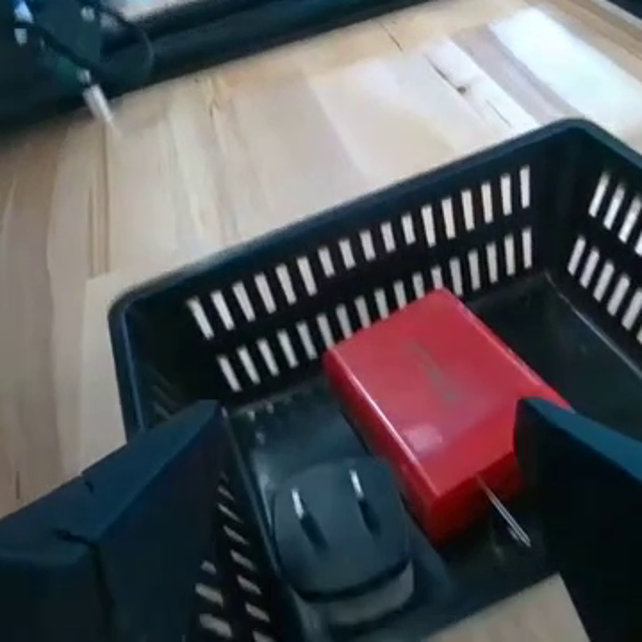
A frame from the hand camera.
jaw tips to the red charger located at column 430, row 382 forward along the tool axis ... 4.5cm.
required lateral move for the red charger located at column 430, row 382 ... Right.
